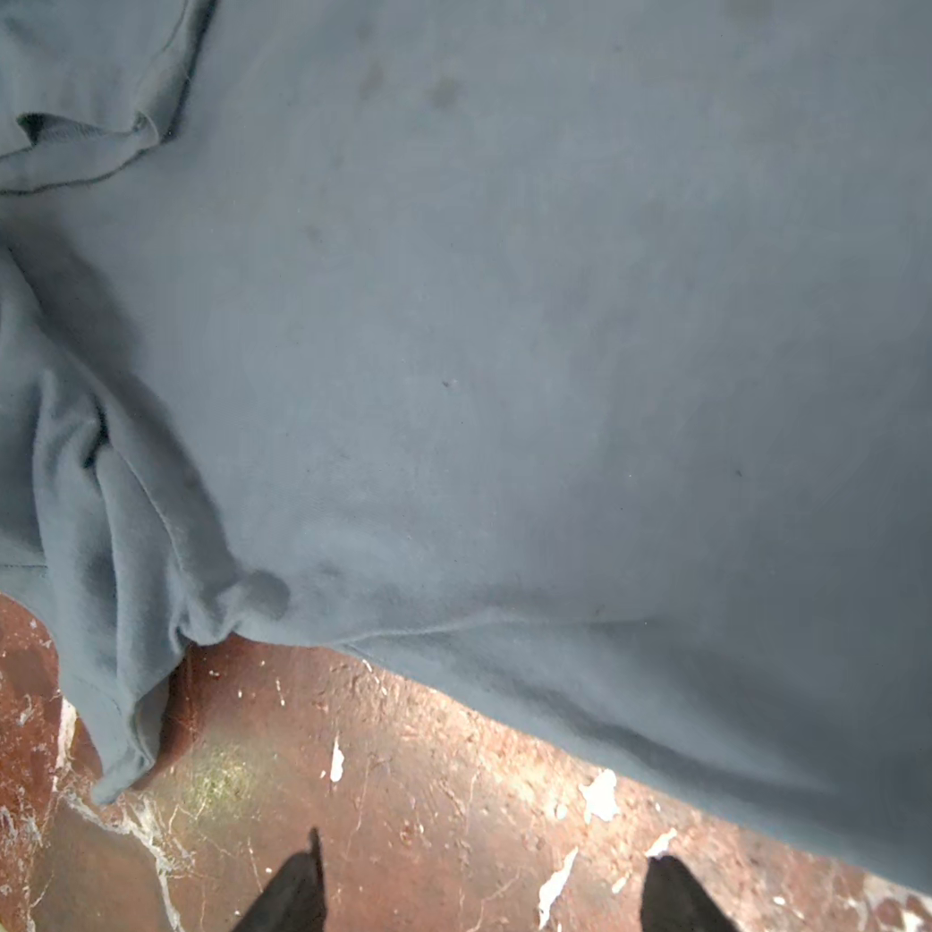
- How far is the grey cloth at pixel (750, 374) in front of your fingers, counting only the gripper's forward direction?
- 6.9 cm.
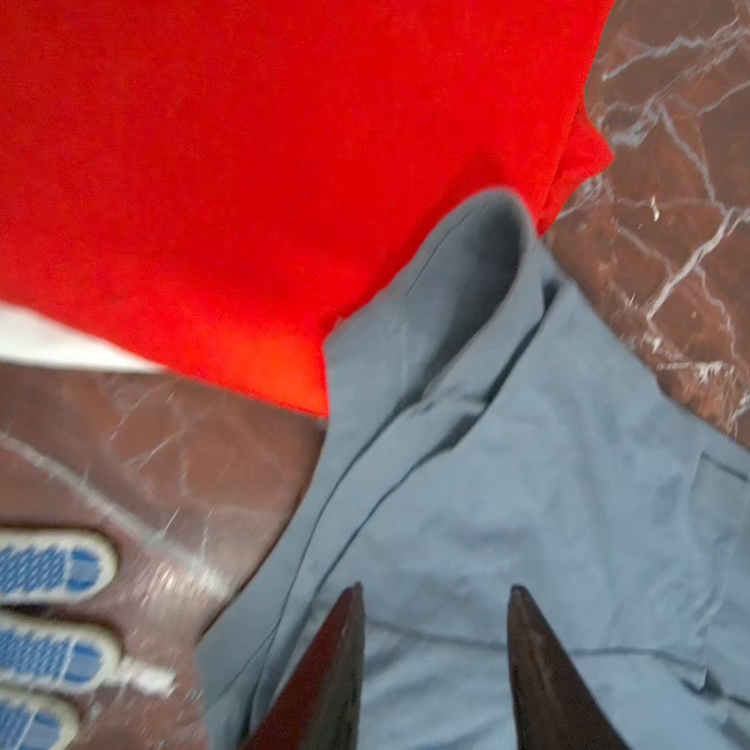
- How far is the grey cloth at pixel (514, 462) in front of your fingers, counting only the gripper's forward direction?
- 11.9 cm.
